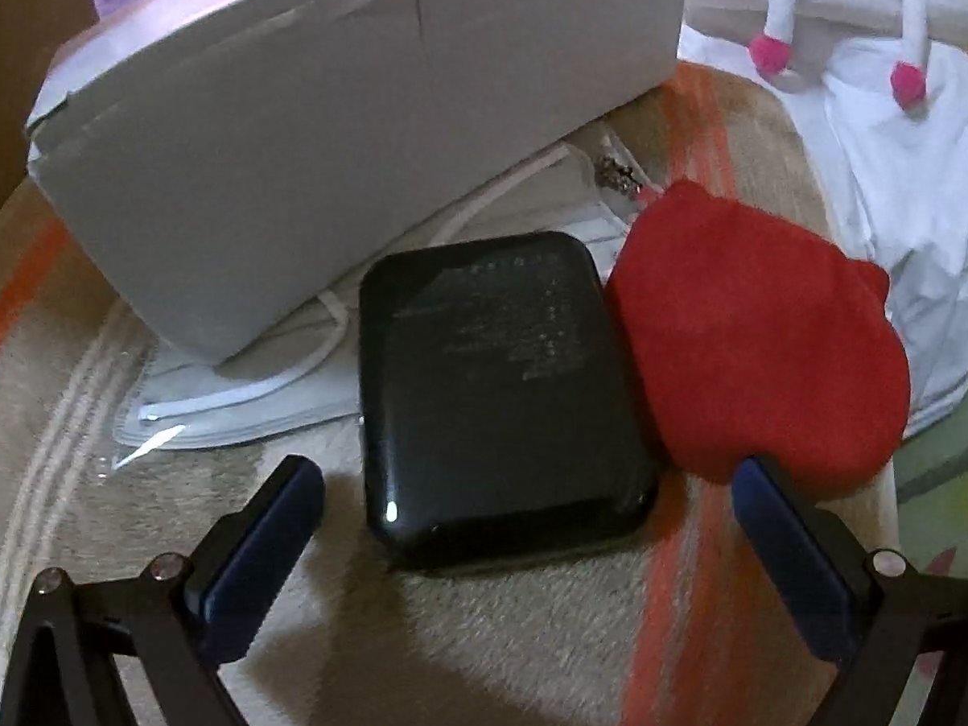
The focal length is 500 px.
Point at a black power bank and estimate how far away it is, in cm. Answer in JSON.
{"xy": [503, 435], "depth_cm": 10.4}
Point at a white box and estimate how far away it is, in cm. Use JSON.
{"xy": [244, 134], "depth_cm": 9.4}
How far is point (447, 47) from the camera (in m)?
0.12
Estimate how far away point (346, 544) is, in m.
0.10
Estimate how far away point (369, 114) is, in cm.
11.7
